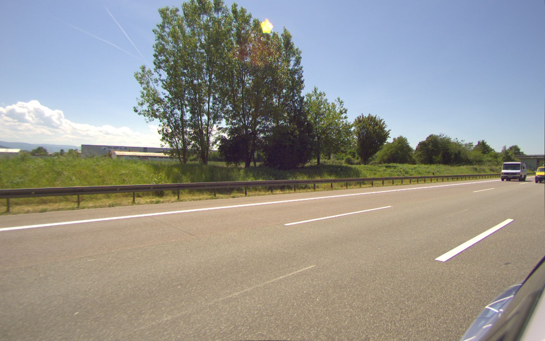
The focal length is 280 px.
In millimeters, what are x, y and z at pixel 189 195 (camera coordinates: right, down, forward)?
(-4154, 1433, 14691)

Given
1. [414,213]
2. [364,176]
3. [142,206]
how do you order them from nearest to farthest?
[414,213] < [142,206] < [364,176]

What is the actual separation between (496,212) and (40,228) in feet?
44.6

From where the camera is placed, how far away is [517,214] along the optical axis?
9020 millimetres

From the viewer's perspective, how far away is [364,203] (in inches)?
478

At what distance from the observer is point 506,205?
11437 mm

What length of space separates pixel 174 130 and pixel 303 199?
12.8m

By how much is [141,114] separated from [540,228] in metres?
24.3

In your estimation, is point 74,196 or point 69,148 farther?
point 69,148

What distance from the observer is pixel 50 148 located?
1533cm

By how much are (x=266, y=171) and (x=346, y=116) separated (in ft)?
45.8

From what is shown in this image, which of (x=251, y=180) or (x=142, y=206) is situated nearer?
(x=142, y=206)

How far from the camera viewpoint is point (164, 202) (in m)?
12.0

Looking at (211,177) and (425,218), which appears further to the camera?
(211,177)

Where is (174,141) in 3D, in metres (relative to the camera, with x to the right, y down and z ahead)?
(-7.68, -2.06, 23.05)

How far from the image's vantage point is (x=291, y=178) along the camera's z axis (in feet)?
66.9

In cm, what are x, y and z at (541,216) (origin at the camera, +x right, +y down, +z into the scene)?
(833, 146, 862)

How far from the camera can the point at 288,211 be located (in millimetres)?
9749

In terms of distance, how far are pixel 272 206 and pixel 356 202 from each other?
149 inches

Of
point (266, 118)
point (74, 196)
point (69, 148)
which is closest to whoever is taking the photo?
point (74, 196)

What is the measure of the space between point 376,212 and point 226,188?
10.00m

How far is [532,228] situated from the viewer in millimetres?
6919

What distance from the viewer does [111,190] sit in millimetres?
11321
